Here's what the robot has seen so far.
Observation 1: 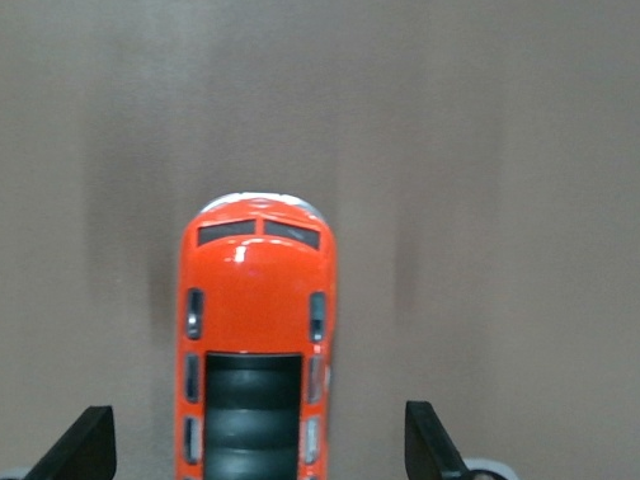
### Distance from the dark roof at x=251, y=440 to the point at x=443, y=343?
9.2 cm.

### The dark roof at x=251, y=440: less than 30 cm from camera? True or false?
True.

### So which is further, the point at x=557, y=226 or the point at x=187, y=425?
The point at x=557, y=226.

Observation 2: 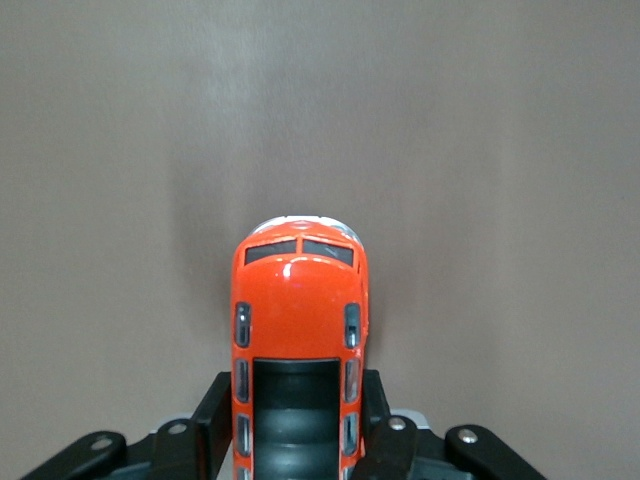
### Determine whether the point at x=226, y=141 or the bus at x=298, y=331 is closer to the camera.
The bus at x=298, y=331.

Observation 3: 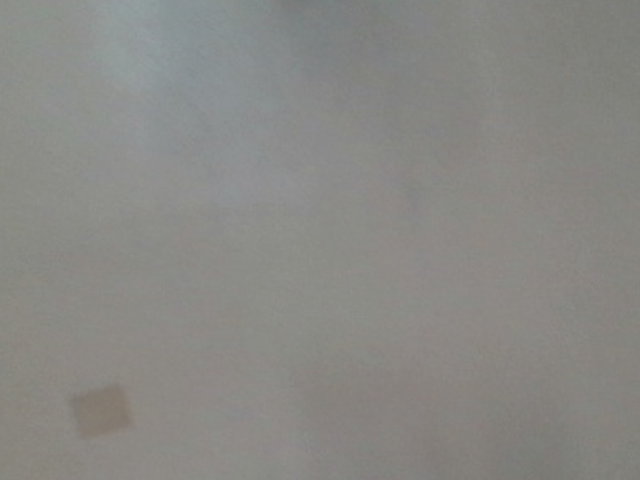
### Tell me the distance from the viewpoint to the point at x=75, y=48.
34.1 cm.

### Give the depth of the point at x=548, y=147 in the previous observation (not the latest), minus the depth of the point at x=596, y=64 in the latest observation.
-17.6 cm.

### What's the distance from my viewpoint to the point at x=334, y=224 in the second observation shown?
16.5 cm.

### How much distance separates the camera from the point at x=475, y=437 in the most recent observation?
33.0 cm.

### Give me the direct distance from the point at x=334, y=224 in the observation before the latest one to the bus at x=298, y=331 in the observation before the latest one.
6.3 cm.

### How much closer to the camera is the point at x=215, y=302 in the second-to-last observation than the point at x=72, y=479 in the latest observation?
15.6 cm.

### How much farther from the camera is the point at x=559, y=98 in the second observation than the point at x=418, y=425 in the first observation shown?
3.2 cm.

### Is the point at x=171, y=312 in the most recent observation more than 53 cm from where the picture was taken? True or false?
False.

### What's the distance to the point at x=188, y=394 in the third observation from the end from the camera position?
13.2 cm.

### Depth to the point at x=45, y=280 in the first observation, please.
17.5 cm.

